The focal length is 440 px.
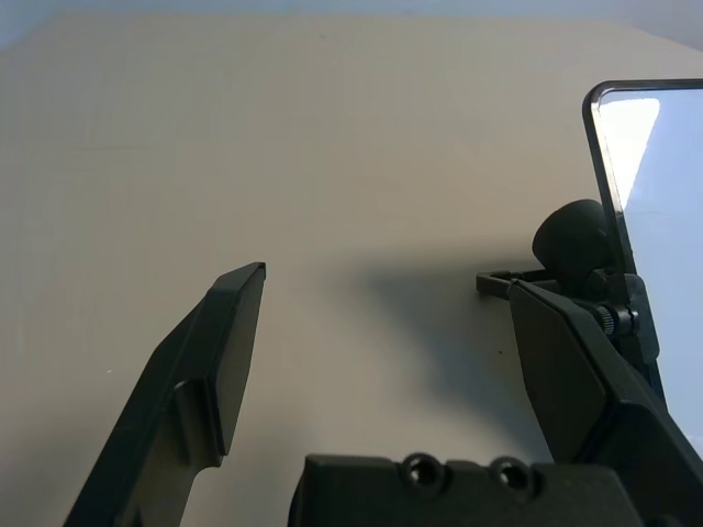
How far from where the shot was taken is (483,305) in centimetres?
28.1

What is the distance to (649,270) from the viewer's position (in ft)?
0.643

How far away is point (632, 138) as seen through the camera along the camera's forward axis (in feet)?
0.653

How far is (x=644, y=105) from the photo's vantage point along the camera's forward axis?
0.656ft

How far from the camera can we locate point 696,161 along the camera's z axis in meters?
0.201

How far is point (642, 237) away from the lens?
197 millimetres

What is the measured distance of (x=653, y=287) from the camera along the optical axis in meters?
0.196

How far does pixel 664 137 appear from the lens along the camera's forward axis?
0.658 ft

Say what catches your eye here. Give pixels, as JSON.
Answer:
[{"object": "small black knob", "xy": [575, 243]}]
